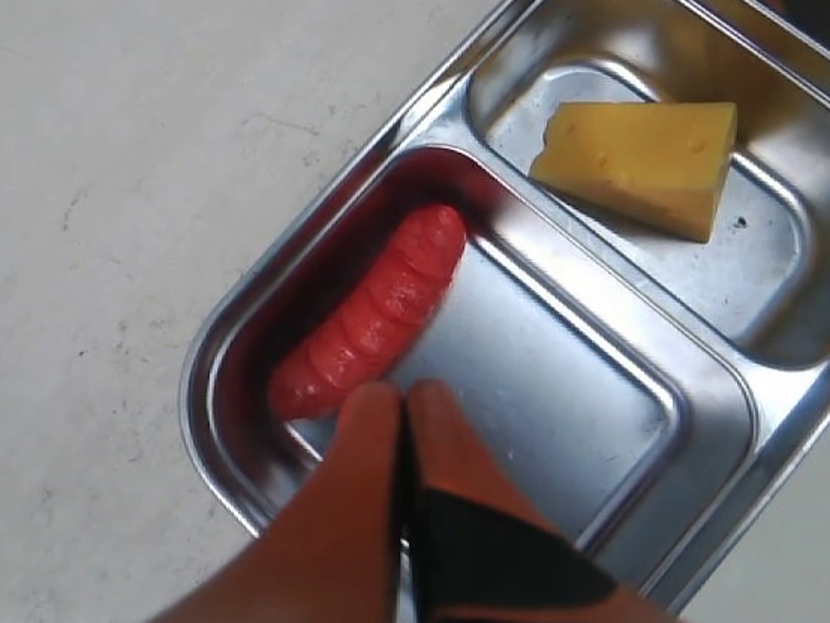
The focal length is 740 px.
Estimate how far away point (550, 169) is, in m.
0.28
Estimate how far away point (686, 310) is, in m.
0.23
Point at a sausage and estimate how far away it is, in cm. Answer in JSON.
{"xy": [378, 321], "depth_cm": 25.1}
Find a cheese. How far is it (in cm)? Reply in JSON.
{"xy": [647, 160], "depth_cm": 25.0}
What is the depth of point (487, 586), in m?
0.07
